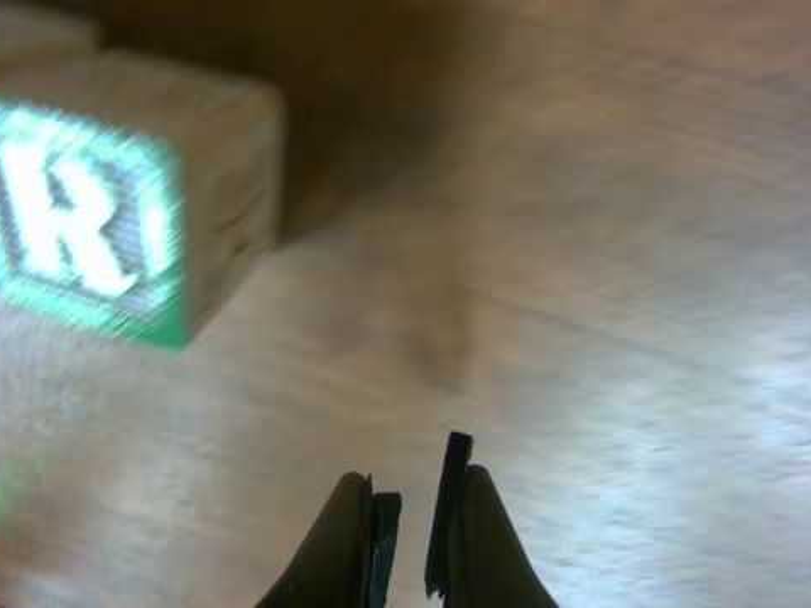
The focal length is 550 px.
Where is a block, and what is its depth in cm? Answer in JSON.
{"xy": [125, 141], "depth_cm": 6.0}
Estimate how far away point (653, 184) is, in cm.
7.7
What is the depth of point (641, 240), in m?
0.082
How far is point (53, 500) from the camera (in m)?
0.169
